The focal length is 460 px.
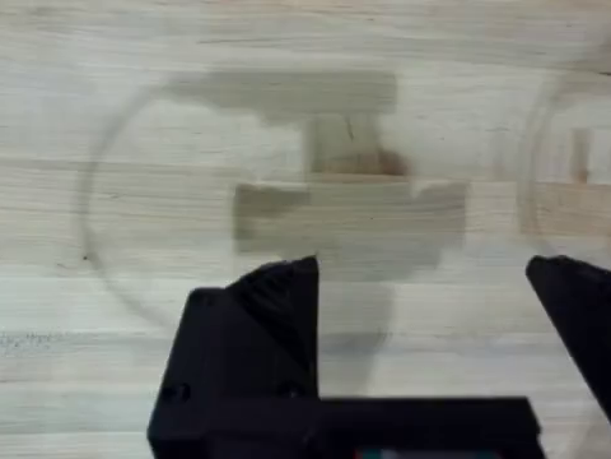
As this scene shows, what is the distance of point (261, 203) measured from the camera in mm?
376

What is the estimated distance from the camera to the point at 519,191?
0.390 meters

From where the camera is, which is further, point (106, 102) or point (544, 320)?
point (544, 320)

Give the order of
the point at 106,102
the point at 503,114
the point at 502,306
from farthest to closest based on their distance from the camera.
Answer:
the point at 502,306, the point at 503,114, the point at 106,102

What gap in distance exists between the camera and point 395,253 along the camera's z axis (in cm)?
39.2

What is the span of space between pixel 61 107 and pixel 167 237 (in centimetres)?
12.2

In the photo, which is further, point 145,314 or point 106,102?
point 145,314

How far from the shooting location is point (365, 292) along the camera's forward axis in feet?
1.302

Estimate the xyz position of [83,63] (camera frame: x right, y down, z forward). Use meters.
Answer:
(-0.163, -0.122, 0.346)

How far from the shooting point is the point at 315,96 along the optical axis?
36.3 cm

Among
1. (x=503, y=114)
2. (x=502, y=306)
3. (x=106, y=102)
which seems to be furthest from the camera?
(x=502, y=306)

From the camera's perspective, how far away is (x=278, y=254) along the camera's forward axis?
384 millimetres

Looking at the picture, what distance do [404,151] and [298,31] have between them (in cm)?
12.4

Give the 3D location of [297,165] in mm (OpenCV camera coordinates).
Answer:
(-6, -51, 372)

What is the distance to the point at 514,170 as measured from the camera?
386 mm

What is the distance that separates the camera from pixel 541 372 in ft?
1.396

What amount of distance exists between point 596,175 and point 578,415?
23.0 centimetres

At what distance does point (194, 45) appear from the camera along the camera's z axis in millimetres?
350

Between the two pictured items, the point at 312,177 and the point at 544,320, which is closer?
the point at 312,177

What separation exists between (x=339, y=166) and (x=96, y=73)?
19.5 cm

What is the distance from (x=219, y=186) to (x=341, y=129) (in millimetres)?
107

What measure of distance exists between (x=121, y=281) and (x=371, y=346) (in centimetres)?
21.7

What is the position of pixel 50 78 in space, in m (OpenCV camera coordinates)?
(-0.187, -0.111, 0.347)
